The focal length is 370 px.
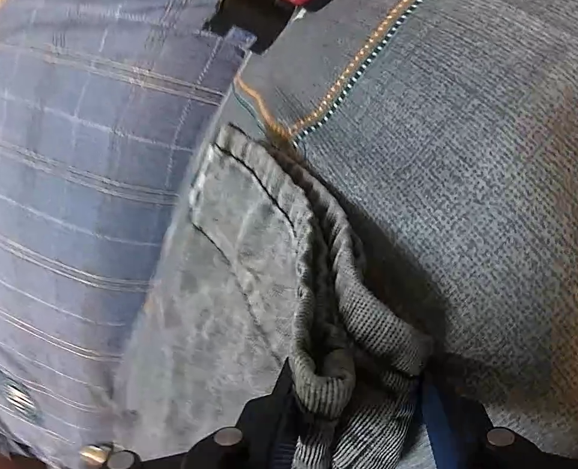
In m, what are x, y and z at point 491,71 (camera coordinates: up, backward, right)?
(0.062, -0.112, 0.071)

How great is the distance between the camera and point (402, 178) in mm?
140

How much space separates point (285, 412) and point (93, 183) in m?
0.520

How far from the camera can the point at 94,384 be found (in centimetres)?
65.0

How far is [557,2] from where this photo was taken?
0.089 meters

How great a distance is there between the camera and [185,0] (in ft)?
1.317

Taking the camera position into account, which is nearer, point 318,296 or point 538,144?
point 538,144

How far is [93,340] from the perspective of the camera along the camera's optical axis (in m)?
0.608

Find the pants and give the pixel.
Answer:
(256, 237)

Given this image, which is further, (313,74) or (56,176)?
(56,176)

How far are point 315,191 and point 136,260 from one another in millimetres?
459

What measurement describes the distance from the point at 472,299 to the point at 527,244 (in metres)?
0.026

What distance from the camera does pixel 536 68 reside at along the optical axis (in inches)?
3.78

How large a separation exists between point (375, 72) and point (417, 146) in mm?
56

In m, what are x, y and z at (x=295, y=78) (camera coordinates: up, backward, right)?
(0.105, -0.235, 0.001)

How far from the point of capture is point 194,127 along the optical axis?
479mm

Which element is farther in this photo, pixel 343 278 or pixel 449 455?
pixel 343 278

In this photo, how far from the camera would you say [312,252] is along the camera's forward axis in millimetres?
153
